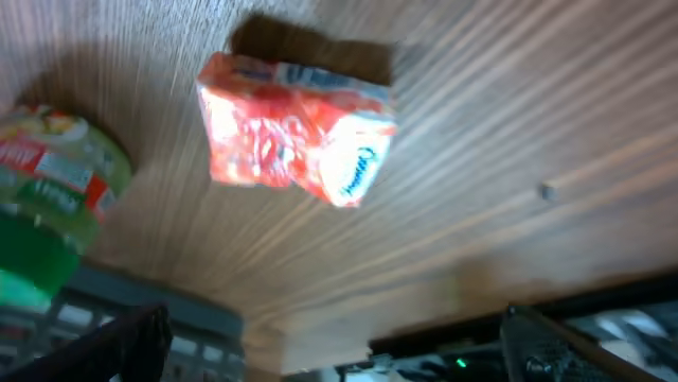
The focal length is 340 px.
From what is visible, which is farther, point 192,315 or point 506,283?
point 192,315

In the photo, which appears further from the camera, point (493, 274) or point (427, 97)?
point (493, 274)

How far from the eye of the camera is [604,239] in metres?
0.198

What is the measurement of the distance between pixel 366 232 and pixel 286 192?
6.1 cm

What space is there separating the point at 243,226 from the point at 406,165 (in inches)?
5.23

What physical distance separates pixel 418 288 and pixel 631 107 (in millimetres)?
198

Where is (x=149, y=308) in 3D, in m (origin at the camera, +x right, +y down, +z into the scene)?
(-0.047, 0.030, 0.086)

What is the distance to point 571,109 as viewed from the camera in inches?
5.34

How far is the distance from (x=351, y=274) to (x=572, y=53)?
21.6 centimetres

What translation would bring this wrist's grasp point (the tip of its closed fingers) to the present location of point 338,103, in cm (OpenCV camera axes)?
(0.1, -6.5, 2.7)

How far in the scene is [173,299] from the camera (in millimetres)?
391

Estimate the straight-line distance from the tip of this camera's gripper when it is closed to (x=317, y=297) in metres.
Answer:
0.256

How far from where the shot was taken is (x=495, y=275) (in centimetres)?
25.0

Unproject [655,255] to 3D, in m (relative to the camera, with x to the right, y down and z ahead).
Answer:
(0.190, 0.039, 0.203)

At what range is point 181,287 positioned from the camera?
37.8cm

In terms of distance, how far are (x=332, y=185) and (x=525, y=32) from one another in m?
0.087

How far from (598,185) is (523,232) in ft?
0.165

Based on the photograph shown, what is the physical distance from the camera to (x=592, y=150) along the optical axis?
0.491 feet

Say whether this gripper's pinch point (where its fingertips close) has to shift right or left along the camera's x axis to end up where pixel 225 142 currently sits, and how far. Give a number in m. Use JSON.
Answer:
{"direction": "left", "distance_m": 0.043}

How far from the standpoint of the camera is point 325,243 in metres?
0.251

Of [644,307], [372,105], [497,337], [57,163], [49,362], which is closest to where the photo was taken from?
[49,362]

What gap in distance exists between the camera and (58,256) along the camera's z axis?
15.8 cm

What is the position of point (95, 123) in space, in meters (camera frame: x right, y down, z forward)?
(-0.130, -0.036, 0.185)

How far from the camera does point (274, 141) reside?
0.130 metres

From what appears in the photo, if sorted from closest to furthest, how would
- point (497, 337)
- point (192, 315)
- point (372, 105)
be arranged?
1. point (372, 105)
2. point (497, 337)
3. point (192, 315)

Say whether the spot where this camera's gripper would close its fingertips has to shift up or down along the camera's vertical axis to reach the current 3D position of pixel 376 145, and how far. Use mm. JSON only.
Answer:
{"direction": "up", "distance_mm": 51}

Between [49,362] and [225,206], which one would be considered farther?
[225,206]
